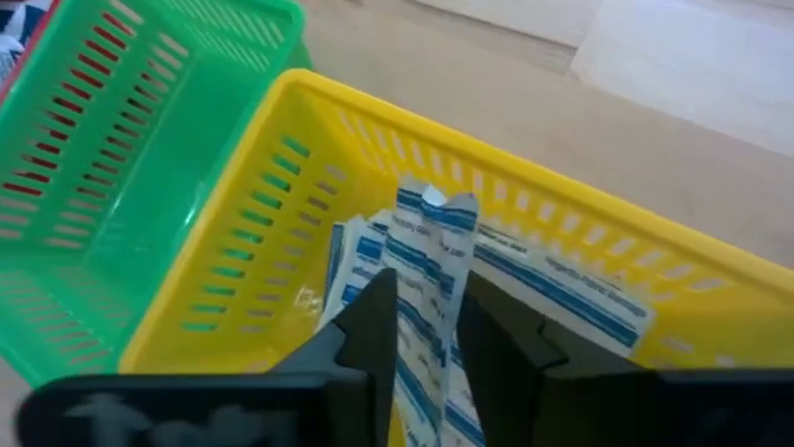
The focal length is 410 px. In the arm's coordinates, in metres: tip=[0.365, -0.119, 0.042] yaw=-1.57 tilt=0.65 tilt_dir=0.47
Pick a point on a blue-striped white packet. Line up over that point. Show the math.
Blue-striped white packet: at (427, 242)
Going straight down, the gripper lands at: (442, 291)
Error right in the picture ~ -0.004 m
Error up in the picture ~ 0.014 m
Picture right, in the arm's axes = (cos(yaw), sin(yaw)) = (cos(-1.57), sin(-1.57)) = (0.001, -1.000)
Picture up, in the arm's axes = (-sin(yaw), cos(yaw)) = (1.000, 0.001)
Move = error right * picture right + error up * picture up = -0.004 * (0.001, -1.000) + 0.014 * (1.000, 0.001) = (0.014, 0.004) m
Target = tip + move = (0.365, -0.119) + (0.014, 0.004) = (0.379, -0.115) m
Length of the move = sqrt(0.014**2 + 0.004**2) = 0.015 m
Lined up to begin with (within 0.02 m)? 0.015 < 0.02, so yes
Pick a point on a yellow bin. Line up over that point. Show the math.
Yellow bin: at (248, 248)
Going straight down, the gripper lands at: (442, 291)
Error right in the picture ~ -0.069 m
Error up in the picture ~ 0.015 m
Picture right, in the arm's axes = (cos(yaw), sin(yaw)) = (cos(-1.57), sin(-1.57)) = (0.001, -1.000)
Picture up, in the arm's axes = (-sin(yaw), cos(yaw)) = (1.000, 0.001)
Move = error right * picture right + error up * picture up = -0.069 * (0.001, -1.000) + 0.015 * (1.000, 0.001) = (0.015, 0.069) m
Target = tip + move = (0.365, -0.119) + (0.015, 0.069) = (0.380, -0.050) m
Length of the move = sqrt(0.015**2 + 0.069**2) = 0.071 m
Lined up to begin with (within 0.02 m)? 0.071 >= 0.02, so no
